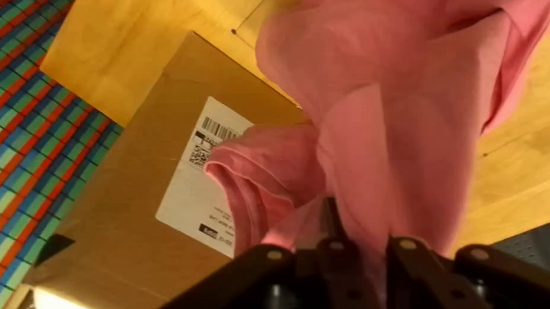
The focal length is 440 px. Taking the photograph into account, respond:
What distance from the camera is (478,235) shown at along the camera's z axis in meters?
0.61

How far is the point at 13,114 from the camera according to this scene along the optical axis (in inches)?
28.99

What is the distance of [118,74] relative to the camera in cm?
52.8

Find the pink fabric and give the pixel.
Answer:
[390,100]

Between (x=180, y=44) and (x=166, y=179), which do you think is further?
(x=180, y=44)

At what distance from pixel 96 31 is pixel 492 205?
53.1 cm

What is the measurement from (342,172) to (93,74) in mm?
473

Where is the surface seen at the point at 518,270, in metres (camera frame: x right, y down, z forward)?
(0.063, 0.030, 0.114)

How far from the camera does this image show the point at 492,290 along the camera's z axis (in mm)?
113

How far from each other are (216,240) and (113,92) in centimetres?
30.0

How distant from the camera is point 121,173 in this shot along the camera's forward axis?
0.33 meters

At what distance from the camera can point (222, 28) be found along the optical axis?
0.46m

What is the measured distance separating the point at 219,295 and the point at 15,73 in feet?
2.71

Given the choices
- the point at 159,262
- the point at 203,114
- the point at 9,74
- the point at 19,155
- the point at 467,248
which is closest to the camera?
the point at 467,248

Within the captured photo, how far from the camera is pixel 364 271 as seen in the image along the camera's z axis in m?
0.11

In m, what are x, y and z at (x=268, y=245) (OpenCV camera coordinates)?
(-0.002, 0.026, 0.123)

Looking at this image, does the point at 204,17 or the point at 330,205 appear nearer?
the point at 330,205

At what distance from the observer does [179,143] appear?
1.234 ft
